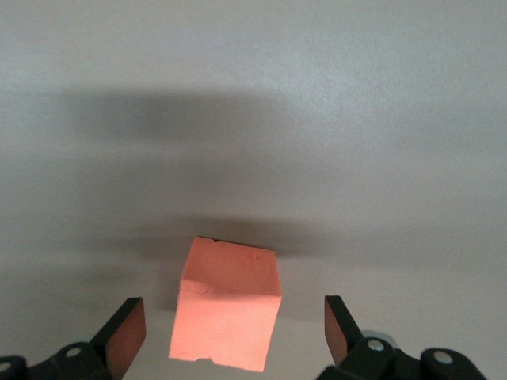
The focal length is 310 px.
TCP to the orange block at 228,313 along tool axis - 2.3 centimeters
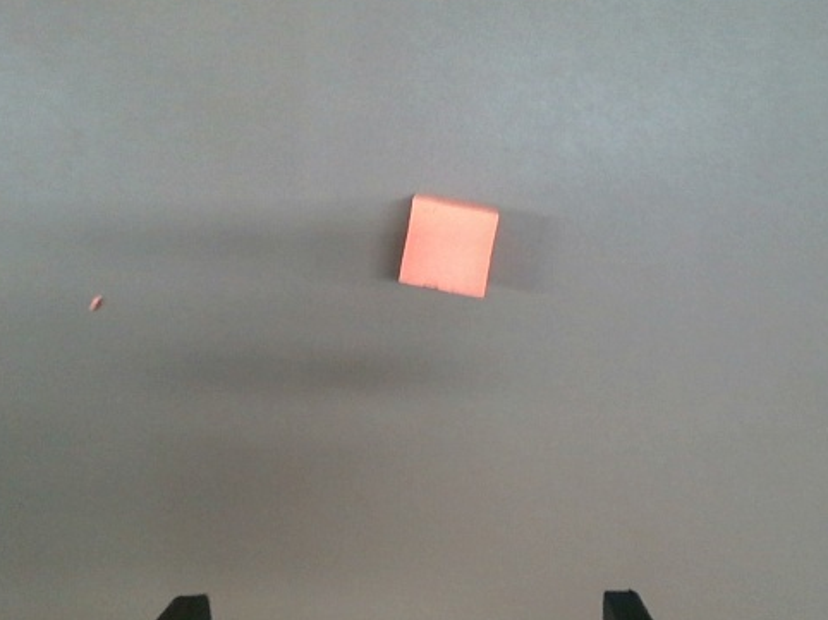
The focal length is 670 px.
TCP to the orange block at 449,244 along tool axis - 32.3 centimeters
